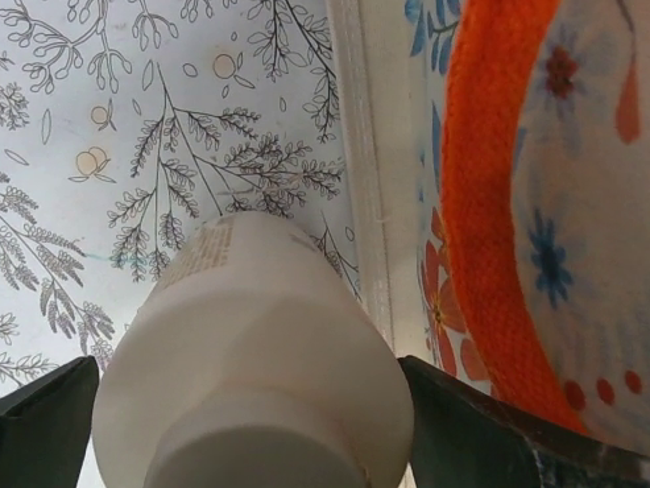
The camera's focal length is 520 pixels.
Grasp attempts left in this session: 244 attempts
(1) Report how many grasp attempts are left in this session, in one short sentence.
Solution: There are 244 attempts left in this session.
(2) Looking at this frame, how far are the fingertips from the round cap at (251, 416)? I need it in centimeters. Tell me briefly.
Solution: Something like 6.9 centimeters.
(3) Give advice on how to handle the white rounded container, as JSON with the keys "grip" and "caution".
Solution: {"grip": "hold it by opposite sides with even, moderate pressure", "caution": "avoid squeezing hard, as the smooth surface could slip or dent"}
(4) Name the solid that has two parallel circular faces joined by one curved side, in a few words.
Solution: A cylinder
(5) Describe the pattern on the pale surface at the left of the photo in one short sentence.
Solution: It has dark line drawings of leafy sprigs with a few small tan round shapes.
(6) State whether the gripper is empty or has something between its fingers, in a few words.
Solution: Something is between its fingers
